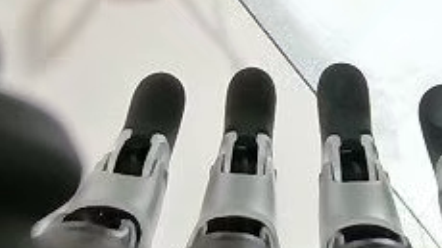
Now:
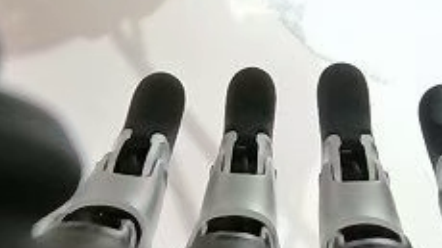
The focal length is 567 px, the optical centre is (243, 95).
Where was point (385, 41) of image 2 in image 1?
[395, 87]
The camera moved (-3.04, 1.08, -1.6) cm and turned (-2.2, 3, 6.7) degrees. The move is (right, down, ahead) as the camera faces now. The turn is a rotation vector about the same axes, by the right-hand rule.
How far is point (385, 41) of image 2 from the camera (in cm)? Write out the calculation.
In image 1: (395, 87)
Lens distortion: small
With the camera's turn undone = (395, 87) rotated by (2.2, -3, -6.7) degrees = (361, 50)
Disparity in x = 361 - 385 = -24 px
Pixels from centre = 361 - 243 = 118 px
Depth = (focal length · move right - pixels from centre · move ahead) / disparity = (567 · (-3.04) - 118 · (-1.6)) / (-24) = (-1723.68 - (-188.8)) / (-24) = -1534.88 / (-24) = 64.0 cm
